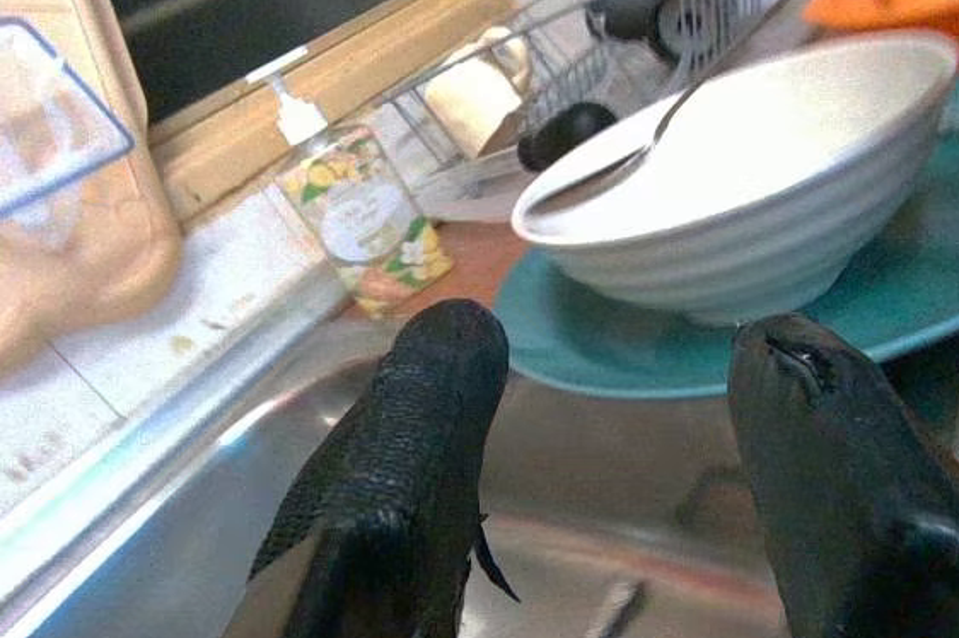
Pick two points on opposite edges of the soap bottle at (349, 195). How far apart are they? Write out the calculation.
True size ≈ 17.6 cm
Edges: (268, 73), (414, 292)
Size in the image = √((414 − 268)² + (292 − 73)²) = 263 px
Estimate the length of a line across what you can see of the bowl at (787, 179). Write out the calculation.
True size ≈ 12.3 cm
Edges: (565, 273), (939, 116)
Size in the image = √((939 − 565)² + (273 − 116)²) = 406 px
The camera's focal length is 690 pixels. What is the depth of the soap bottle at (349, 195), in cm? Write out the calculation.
Depth = focal length × true size ÷ size in the image = 690 × 17.6 ÷ 263 = 46.2 cm
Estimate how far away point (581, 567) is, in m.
0.413
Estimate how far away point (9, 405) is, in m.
0.430
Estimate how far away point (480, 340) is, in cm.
9.2
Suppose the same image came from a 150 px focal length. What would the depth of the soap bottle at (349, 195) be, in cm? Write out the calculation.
Depth = focal length × true size ÷ size in the image = 150 × 17.6 ÷ 263 = 10.0 cm
